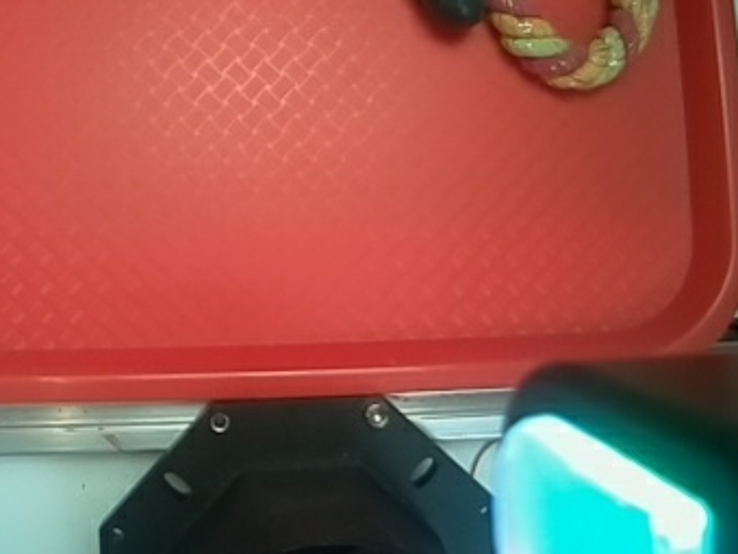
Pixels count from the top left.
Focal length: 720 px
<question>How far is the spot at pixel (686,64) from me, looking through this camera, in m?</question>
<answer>It's roughly 0.317 m from the lens.</answer>
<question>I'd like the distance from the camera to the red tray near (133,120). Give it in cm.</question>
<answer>Roughly 27.4 cm.</answer>
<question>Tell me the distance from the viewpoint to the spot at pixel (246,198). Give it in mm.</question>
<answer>About 283 mm from the camera.</answer>
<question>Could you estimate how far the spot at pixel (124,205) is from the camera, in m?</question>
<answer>Maybe 0.274 m.</answer>
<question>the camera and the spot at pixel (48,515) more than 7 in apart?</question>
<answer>Yep.</answer>
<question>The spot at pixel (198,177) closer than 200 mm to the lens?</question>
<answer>Nope.</answer>
